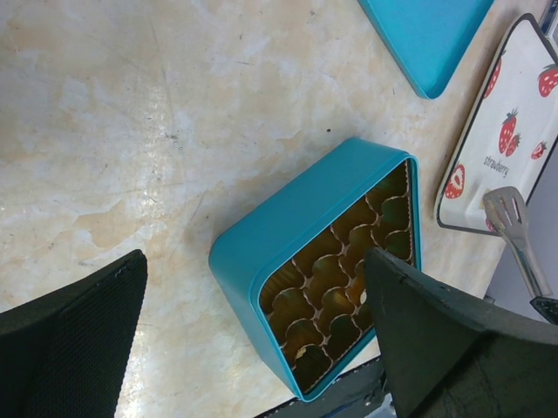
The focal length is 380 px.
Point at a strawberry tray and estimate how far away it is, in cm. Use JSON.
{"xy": [520, 113], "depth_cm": 55.0}
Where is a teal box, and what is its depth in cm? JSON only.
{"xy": [283, 263], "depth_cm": 25.3}
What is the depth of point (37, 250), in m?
0.212
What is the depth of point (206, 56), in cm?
23.1
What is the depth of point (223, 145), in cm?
26.3
